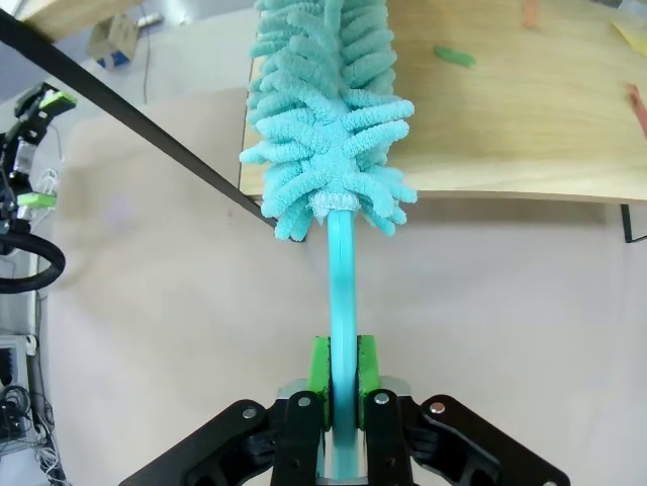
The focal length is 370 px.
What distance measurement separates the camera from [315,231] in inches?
15.33

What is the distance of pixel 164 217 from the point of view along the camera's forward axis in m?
0.425

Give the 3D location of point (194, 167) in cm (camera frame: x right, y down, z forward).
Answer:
(-6.5, -4.2, 17.4)

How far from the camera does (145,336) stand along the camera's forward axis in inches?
16.09

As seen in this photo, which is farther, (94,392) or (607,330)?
(94,392)

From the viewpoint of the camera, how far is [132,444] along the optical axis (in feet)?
1.293

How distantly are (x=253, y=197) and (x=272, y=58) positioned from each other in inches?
4.88

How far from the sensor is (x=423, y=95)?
0.224 m

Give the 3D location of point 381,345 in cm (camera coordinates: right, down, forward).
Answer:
(6.1, 9.7, 36.3)

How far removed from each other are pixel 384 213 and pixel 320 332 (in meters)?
0.271

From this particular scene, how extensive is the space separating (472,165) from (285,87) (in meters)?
0.142

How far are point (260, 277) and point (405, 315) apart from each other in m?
0.160

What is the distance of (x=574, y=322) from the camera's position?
0.328 m

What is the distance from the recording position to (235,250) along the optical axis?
403mm

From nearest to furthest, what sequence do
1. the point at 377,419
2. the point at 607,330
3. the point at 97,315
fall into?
the point at 377,419 < the point at 607,330 < the point at 97,315

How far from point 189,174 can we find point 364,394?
1.276ft

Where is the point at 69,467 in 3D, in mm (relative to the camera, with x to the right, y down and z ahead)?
(-406, 346, 408)

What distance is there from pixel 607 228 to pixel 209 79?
1579mm

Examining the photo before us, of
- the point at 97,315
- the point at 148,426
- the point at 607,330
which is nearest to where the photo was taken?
the point at 607,330

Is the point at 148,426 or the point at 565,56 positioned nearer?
the point at 565,56

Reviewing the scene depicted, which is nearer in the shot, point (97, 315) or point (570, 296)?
point (570, 296)

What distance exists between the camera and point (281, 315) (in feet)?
1.260

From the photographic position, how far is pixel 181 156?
160mm
